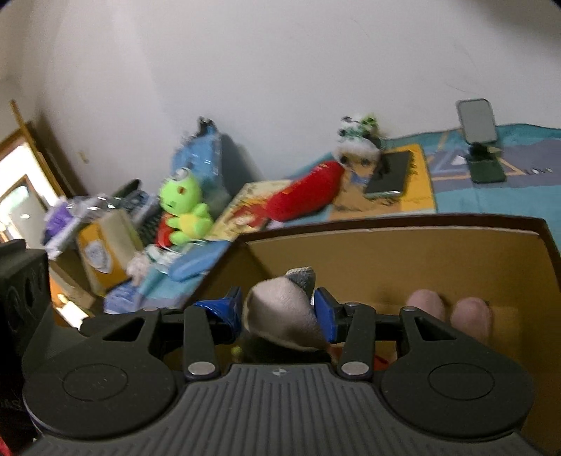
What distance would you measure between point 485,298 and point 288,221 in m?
0.384

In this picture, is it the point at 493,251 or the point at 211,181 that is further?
the point at 211,181

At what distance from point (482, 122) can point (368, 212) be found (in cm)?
27.4

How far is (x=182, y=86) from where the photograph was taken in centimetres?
64.4

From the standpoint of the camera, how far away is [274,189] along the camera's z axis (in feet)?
2.003

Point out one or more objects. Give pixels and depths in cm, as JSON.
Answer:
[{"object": "grey plush toy", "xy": [284, 309], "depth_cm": 12.0}, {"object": "cardboard box", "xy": [403, 253], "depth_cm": 22.0}]

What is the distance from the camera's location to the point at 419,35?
348 mm

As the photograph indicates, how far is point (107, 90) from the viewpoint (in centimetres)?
75.3

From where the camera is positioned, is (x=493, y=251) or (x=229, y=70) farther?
(x=229, y=70)

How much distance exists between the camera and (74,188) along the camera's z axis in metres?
1.515

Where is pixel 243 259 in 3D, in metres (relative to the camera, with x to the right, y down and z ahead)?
(-0.044, 0.035, 0.303)

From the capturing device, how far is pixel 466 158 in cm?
39.6

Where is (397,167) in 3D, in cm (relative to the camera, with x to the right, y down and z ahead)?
(22.3, -11.8, 45.8)

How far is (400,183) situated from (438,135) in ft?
0.658

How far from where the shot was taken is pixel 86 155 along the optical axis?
3.705 feet

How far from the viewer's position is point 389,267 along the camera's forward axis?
0.774 feet

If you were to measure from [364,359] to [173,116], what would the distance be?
862 mm
